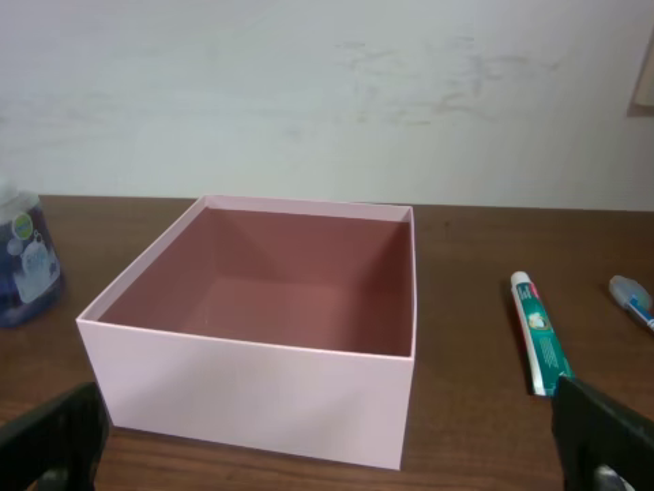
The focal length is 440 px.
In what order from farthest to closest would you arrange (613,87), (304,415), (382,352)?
(613,87)
(382,352)
(304,415)

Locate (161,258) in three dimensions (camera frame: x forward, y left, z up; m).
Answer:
(0.335, 0.127, -0.010)

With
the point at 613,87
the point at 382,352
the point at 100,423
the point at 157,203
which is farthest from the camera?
the point at 157,203

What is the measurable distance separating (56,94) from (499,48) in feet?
1.896

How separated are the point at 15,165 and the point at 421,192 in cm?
60.4

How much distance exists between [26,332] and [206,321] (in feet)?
0.516

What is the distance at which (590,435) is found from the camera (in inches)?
3.21

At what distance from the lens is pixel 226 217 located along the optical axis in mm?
413

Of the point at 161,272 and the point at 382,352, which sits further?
the point at 382,352

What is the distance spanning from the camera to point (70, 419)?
3.21 inches

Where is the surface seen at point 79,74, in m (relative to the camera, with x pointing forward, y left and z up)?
(0.575, 0.329, 0.227)

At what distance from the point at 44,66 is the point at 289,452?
589 mm

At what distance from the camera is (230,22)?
20.87 inches

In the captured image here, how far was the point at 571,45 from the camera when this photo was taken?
20.22 inches

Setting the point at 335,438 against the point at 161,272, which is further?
the point at 161,272

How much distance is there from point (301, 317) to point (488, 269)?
0.696ft

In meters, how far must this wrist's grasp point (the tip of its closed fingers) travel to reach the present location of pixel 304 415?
0.168

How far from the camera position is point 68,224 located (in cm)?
57.5

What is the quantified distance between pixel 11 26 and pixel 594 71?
726 millimetres

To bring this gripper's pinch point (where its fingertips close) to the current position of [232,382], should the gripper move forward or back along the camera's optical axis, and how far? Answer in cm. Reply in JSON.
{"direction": "forward", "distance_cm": 15.2}

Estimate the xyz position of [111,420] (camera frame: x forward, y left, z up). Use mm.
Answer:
(298, 148, -120)

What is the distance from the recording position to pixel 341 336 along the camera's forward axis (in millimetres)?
379

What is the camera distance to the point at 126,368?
0.859ft

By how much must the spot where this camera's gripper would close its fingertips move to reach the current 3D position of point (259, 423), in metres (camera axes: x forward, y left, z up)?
(0.168, 0.038, -0.072)

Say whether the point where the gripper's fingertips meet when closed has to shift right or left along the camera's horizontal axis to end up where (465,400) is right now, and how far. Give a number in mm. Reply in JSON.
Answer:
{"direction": "right", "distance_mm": 101}

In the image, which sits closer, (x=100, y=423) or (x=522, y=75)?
(x=100, y=423)

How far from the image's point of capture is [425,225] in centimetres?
56.9
